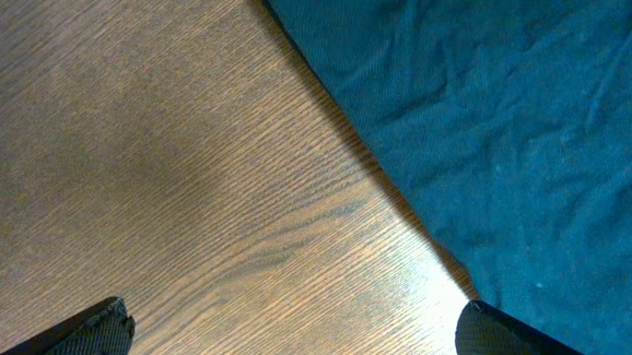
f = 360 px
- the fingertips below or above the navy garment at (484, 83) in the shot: below
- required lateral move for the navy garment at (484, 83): right
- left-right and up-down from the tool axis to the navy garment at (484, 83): right by 10.0 cm, up by 4.4 cm
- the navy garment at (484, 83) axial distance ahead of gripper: 12.0 cm
